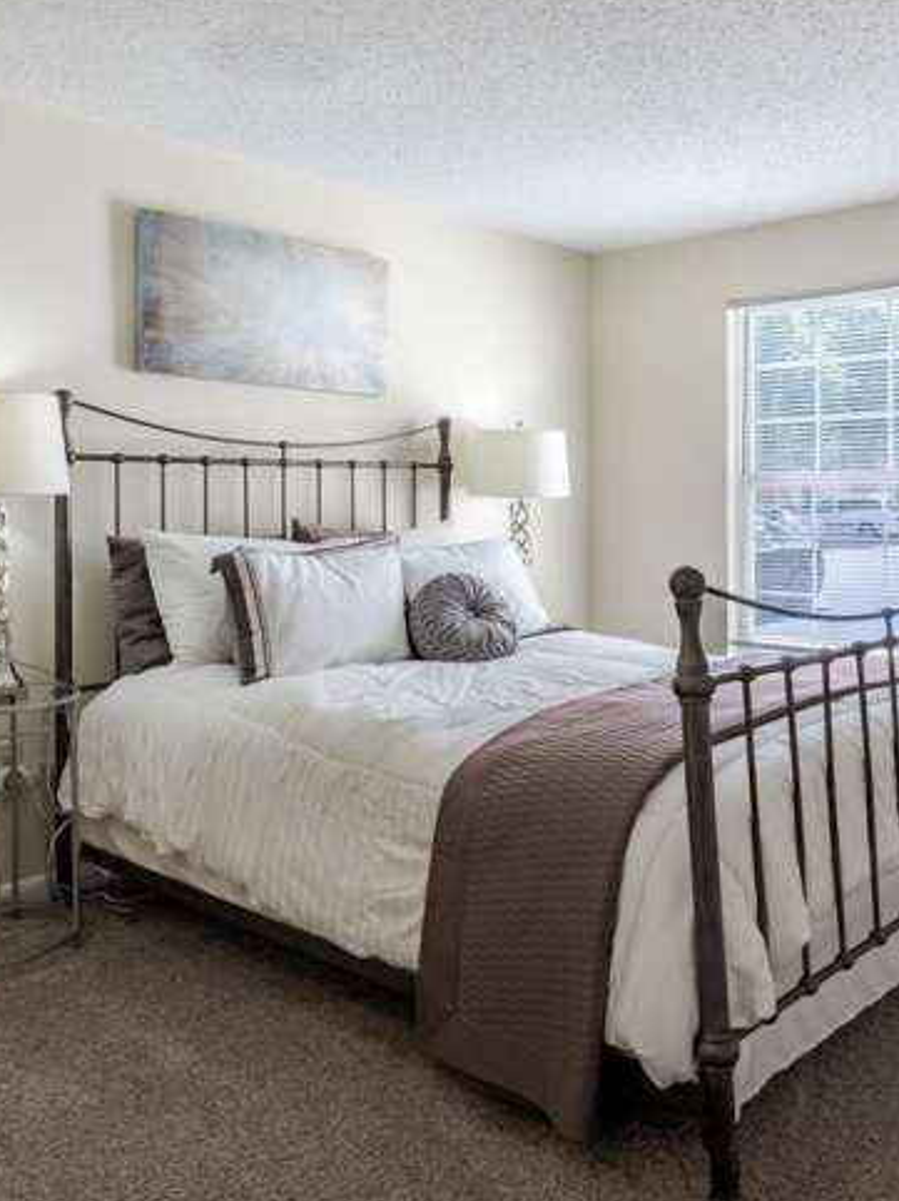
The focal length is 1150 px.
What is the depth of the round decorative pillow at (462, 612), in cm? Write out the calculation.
Edges: (406, 621), (515, 621)
Physical span ≈ 32.5 cm
Span in pixels = 515 − 406 = 109 px
Depth = focal length × physical span / span in pixels = 1150 × 32.5 / 109 = 342.9 cm
